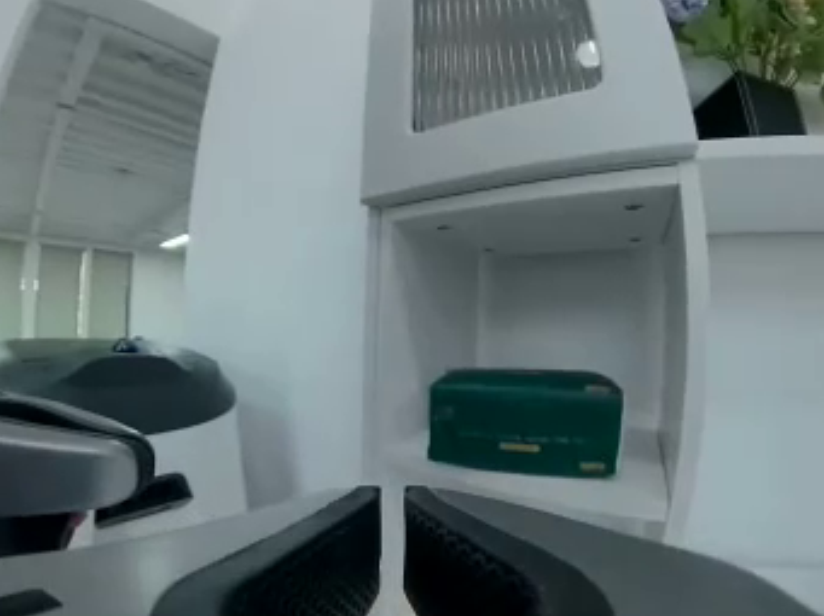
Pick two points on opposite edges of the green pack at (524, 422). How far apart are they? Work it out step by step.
True size ≈ 15.8 cm
Endpoints: (429, 418), (623, 427)
Size in the image = √((623 − 429)² + (427 − 418)²) = 194 px
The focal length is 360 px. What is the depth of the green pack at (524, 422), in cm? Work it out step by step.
Depth = focal length × true size / size in the image = 360 × 15.8 / 194 = 29.3 cm
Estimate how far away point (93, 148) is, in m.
2.37
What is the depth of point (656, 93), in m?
0.21
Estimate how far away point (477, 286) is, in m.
0.53
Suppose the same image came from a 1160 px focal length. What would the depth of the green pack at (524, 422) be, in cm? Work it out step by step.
Depth = focal length × true size / size in the image = 1160 × 15.8 / 194 = 94.5 cm
